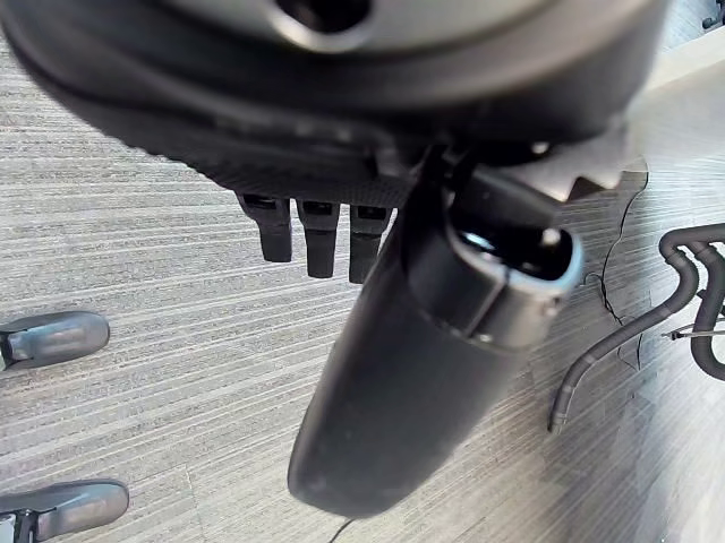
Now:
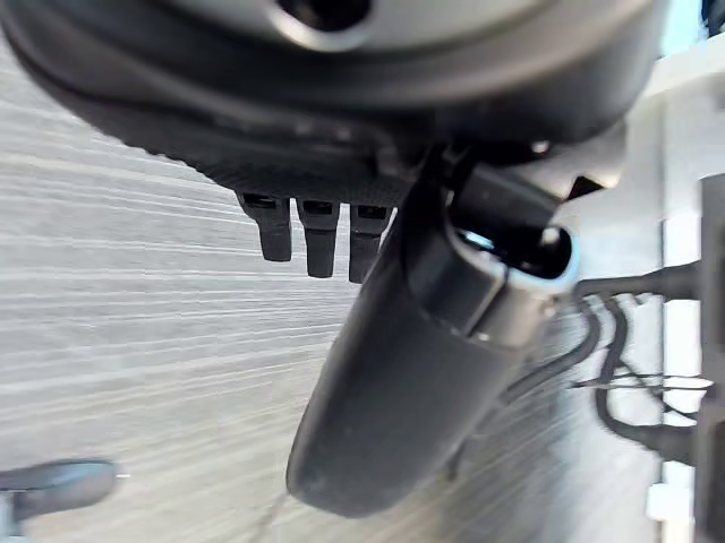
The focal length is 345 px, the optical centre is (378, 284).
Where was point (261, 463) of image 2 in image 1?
hidden
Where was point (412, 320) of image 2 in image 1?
on the gripper
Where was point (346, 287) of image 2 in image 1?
hidden
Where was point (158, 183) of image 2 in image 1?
hidden
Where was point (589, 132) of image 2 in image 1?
on the gripper
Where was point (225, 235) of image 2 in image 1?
hidden
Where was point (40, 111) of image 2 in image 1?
hidden
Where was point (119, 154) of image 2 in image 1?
hidden
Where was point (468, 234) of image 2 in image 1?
on the gripper
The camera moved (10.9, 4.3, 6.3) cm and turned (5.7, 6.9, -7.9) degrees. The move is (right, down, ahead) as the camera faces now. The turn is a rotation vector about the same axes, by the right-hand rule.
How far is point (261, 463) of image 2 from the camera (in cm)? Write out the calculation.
Same point in image 1: hidden, so can't triangulate
Depth: about 66.7 cm
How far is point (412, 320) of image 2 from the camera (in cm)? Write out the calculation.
Same point in image 1: it moves with the camera, so can't triangulate
Depth: about 6.2 cm
